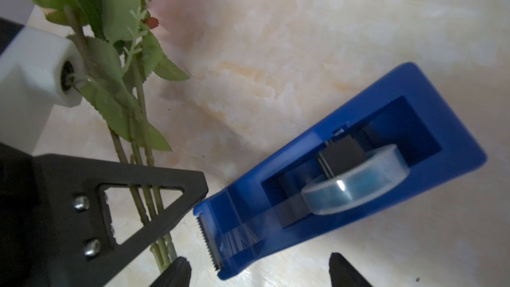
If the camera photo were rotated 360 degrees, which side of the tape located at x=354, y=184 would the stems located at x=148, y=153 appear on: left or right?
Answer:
Left.
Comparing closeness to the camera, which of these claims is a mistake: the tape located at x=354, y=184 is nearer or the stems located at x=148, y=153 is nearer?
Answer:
The stems is nearer.
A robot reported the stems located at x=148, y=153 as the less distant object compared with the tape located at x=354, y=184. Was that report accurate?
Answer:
No.
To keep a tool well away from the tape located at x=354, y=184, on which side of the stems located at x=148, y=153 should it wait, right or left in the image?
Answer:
Left.
